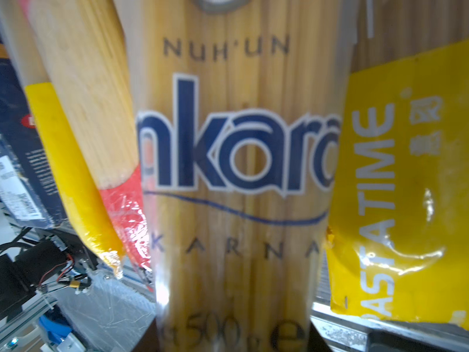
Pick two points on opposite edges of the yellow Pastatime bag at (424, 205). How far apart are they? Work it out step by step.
Real size ≈ 12.8 cm
Opposite edges: (412, 321), (442, 47)
Size in pixels = √((442 - 412)² + (321 - 47)²) = 276 px
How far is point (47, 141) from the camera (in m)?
0.150
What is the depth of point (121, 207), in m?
0.146
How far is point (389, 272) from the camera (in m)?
0.105
